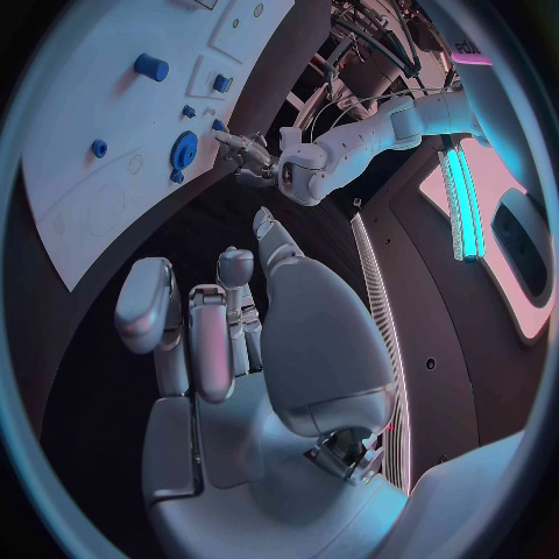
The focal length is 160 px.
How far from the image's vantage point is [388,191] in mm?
2079

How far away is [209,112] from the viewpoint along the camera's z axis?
0.672 ft

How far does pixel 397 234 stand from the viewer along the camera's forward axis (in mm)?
1621

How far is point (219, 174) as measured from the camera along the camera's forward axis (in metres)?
0.465

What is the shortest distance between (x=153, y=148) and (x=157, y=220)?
0.524ft

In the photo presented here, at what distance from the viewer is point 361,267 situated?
199.5 cm

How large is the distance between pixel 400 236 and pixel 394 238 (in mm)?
87

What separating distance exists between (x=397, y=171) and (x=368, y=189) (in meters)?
0.639

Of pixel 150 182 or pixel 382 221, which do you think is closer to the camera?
pixel 150 182

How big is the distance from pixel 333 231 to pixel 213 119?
194.5 cm

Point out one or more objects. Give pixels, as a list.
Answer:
- blue cylinder (149, 65)

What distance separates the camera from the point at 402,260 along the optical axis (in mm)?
1433

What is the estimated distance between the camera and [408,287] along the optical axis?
4.112ft

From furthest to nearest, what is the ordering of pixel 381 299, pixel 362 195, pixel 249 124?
pixel 362 195, pixel 381 299, pixel 249 124

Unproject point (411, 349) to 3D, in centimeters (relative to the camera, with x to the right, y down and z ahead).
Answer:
(115.8, 48.0, 98.2)

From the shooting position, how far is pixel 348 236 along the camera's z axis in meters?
2.260

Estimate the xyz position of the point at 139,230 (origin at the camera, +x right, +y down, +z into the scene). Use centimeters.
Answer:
(-25.9, -7.5, 22.8)

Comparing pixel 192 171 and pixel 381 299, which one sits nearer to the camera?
pixel 192 171
